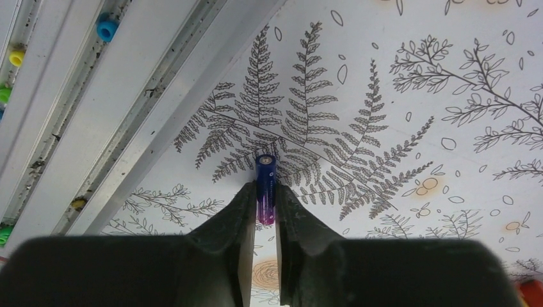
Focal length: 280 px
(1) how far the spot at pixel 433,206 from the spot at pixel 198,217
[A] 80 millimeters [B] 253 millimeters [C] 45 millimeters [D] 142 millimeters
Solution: [D] 142 millimeters
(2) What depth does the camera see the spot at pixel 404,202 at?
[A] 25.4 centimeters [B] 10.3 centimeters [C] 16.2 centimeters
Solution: [C] 16.2 centimeters
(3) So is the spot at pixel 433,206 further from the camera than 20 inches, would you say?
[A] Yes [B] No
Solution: [B] No
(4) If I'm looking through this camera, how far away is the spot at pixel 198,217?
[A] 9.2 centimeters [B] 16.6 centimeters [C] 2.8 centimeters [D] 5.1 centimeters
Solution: [B] 16.6 centimeters
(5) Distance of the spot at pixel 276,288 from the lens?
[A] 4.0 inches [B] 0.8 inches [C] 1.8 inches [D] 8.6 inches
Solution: [D] 8.6 inches
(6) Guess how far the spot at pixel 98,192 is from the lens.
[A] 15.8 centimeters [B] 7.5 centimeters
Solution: [A] 15.8 centimeters
